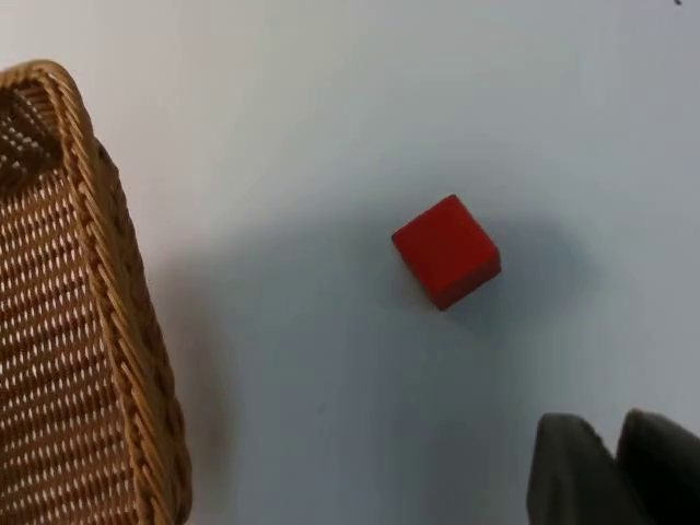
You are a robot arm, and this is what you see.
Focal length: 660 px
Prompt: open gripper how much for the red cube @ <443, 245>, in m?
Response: 0.050 meters.

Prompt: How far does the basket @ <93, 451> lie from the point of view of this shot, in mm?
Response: 415 millimeters.

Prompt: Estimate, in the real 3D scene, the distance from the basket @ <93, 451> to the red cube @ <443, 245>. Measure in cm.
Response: 25.1 centimeters.

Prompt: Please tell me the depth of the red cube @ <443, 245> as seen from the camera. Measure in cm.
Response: 41.5 centimeters.

